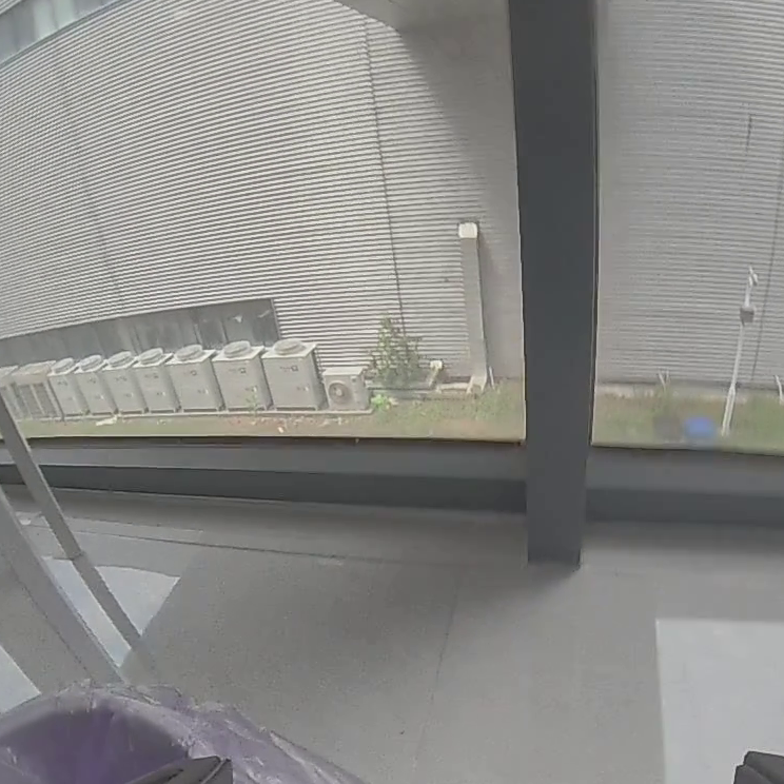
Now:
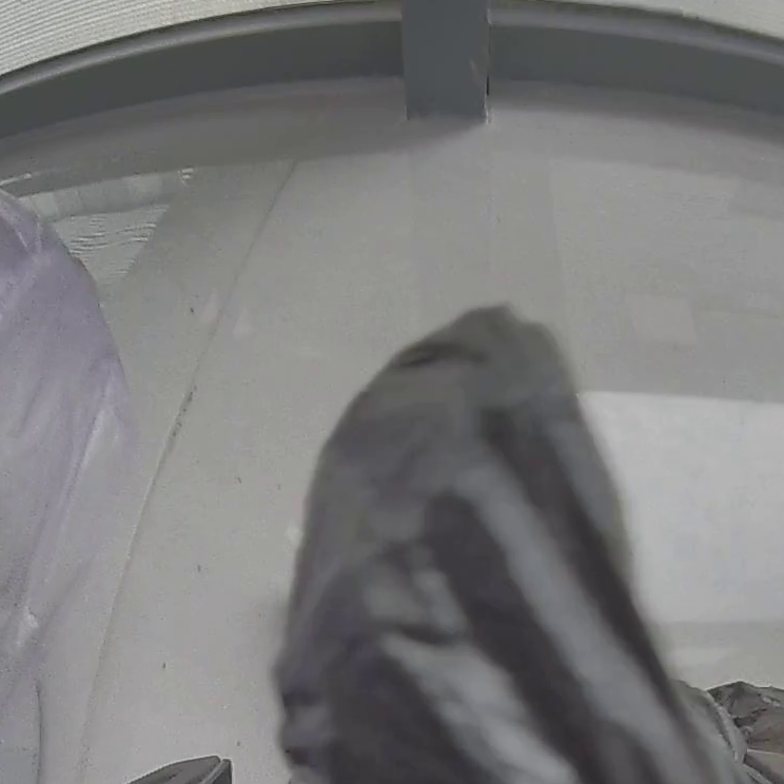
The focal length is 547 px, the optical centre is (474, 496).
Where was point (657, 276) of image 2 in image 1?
[675, 722]
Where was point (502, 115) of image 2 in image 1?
[596, 556]
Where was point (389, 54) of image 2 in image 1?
[514, 499]
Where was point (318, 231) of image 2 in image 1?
[475, 681]
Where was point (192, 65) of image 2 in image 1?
[370, 488]
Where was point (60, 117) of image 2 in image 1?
[265, 496]
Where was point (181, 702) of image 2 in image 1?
out of view
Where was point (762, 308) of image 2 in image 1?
[740, 738]
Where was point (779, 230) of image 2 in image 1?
[765, 663]
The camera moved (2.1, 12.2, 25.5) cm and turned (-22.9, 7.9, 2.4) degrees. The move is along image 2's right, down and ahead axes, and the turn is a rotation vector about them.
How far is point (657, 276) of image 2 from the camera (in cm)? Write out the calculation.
Match in image 1: (675, 722)
Lens distortion: too large to triangulate
Depth by eye ~ 28.3 cm
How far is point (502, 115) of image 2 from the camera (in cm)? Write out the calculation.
Match in image 1: (596, 556)
Lens distortion: too large to triangulate
Depth by eye ~ 37.6 cm
